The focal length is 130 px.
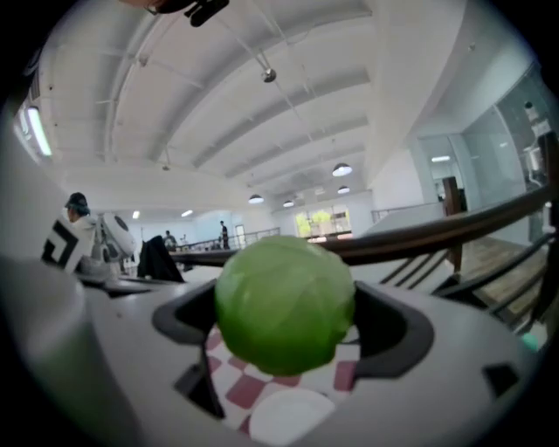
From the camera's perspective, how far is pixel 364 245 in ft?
0.833

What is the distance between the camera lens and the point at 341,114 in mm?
2529

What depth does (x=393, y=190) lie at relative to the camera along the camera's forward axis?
2.848m

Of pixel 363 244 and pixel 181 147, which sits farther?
pixel 181 147

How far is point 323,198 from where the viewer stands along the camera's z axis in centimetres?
647.0

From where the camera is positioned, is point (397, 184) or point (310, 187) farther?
point (310, 187)

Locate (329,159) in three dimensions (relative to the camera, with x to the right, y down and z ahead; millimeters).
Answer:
(1715, -2238, 4385)

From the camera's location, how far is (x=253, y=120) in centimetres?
252.8

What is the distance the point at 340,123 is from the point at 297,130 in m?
1.174

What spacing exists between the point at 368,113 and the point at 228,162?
4.388 m

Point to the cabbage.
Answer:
(285, 306)

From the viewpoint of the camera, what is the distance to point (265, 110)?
7.627 ft

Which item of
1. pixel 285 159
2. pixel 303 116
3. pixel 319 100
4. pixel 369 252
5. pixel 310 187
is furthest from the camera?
pixel 310 187

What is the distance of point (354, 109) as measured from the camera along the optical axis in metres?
2.326

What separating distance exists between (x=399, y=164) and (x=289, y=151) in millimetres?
2946

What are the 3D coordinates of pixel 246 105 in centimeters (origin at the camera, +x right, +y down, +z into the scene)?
(-71.4, -229.9, 206.6)

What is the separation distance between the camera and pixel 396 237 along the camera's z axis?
0.734 ft

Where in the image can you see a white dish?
(283,418)

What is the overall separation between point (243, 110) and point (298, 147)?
1900 mm
